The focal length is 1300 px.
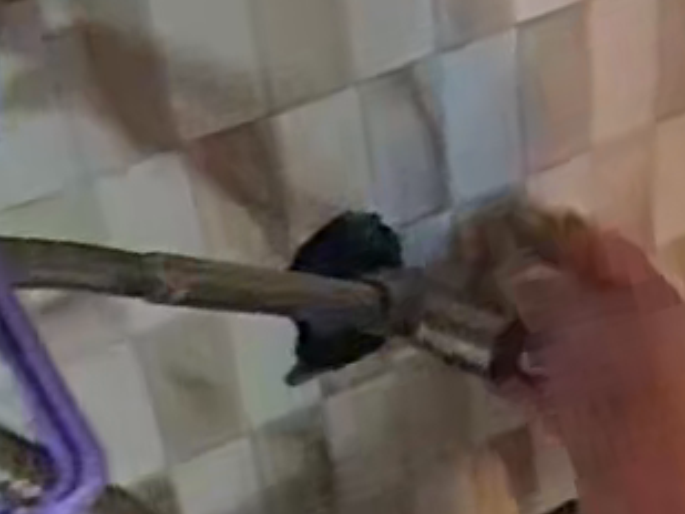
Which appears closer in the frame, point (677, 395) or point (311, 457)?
point (677, 395)

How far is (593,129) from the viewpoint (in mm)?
596

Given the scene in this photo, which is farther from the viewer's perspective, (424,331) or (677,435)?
(424,331)

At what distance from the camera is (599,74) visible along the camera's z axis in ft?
1.909

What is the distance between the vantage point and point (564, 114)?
1.916 ft

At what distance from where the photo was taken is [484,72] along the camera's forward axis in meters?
0.546

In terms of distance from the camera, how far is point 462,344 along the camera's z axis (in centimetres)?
51.8

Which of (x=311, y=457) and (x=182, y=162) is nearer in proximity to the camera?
(x=182, y=162)

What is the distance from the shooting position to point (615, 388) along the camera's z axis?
46.9cm

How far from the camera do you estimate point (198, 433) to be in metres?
0.557

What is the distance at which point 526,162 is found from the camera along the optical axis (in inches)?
22.93

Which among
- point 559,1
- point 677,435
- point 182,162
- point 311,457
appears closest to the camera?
point 677,435

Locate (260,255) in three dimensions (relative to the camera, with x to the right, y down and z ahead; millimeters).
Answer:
(-33, 0, 527)

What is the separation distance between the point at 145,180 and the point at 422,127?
12.3cm

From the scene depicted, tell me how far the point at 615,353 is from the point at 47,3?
235 mm

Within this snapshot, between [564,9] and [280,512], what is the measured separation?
0.266 m

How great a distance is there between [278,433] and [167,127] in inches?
6.80

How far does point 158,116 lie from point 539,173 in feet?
0.633

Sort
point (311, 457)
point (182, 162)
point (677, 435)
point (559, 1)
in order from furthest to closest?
point (311, 457), point (559, 1), point (182, 162), point (677, 435)

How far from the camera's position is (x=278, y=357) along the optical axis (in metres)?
0.572

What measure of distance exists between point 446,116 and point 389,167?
0.108 ft

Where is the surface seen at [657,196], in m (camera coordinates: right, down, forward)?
(0.154, -0.030, 0.631)

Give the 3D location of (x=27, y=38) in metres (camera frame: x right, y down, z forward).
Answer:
(-0.106, -0.073, 0.442)
